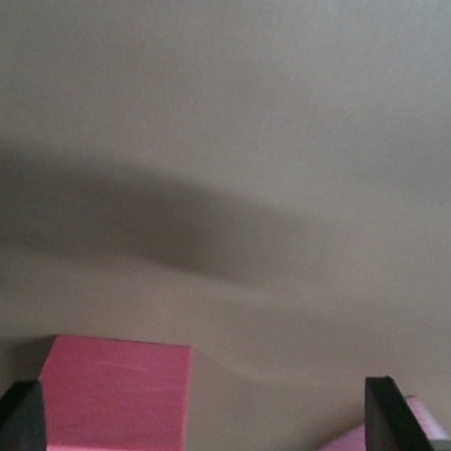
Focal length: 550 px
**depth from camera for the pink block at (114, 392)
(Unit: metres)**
Measured from the camera, the pink block at (114, 392) is 0.210 m away.

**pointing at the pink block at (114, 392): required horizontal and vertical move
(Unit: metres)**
To aim the arm at the pink block at (114, 392), jog it 0.038 m to the left and 0.025 m down.

